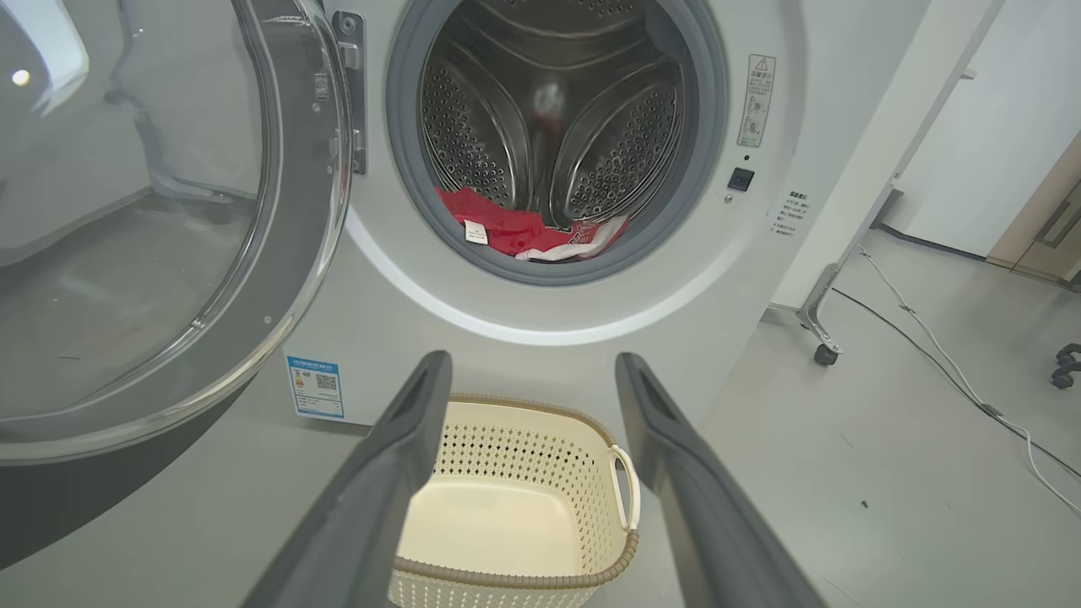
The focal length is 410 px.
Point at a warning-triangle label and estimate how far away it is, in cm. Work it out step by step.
Position in the image: (755, 100)
Edge pixels: (750, 146), (763, 56)
Span in the image = sqrt((763 - 750)**2 + (146 - 56)**2) = 91 px
Actual span ~ 7.4 cm
Depth = focal length * actual span / span in the image = 410 * 7.4 / 91 = 33.3 cm
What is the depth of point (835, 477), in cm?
68.7
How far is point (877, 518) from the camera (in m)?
0.632
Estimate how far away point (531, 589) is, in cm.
33.2
